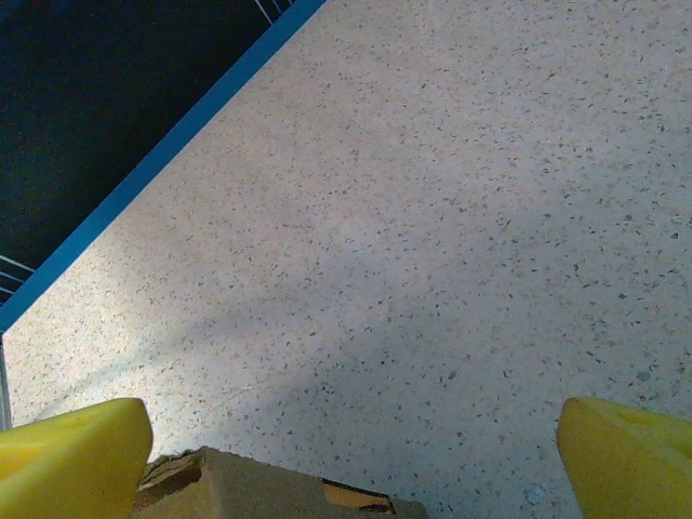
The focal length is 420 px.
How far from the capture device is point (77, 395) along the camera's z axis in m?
0.354

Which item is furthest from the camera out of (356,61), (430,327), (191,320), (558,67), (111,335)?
(356,61)

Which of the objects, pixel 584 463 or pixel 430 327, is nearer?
pixel 584 463

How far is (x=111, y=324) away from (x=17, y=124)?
9.78 inches

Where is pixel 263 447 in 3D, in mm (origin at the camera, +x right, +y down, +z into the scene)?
(-51, 111, 255)

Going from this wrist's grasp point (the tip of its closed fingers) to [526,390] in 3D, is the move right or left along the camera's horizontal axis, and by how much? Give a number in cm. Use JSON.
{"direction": "right", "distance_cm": 8.6}

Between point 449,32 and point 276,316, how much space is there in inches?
10.93

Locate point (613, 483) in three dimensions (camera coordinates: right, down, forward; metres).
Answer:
(0.048, 0.039, 0.075)

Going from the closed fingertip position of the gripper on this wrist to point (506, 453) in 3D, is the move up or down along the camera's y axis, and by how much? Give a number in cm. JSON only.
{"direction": "down", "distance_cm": 5.4}

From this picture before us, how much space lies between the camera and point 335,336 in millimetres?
268

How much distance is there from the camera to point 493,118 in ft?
0.964

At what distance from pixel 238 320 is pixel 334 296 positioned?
3.14 inches

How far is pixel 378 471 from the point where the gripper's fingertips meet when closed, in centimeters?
14.6

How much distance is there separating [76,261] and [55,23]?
0.240m

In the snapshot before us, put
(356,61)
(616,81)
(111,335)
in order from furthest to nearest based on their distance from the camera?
1. (356,61)
2. (111,335)
3. (616,81)

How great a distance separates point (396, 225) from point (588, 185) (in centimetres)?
11.7

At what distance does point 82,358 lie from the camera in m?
0.374

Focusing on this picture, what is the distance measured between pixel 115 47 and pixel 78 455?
51.2 cm

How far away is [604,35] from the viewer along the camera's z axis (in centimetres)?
28.4

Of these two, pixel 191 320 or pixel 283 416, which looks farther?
pixel 191 320

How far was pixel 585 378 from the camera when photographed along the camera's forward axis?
0.645 feet

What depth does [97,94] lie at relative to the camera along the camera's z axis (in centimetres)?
46.7

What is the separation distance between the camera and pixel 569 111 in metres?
0.269

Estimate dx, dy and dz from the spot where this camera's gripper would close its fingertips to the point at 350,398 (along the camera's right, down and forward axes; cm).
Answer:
(0.0, 4.3, 15.1)

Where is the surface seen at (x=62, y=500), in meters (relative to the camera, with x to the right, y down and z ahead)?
(-0.045, 0.037, 0.066)

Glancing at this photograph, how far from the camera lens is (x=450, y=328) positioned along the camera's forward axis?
238 millimetres

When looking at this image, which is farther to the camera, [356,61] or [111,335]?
[356,61]
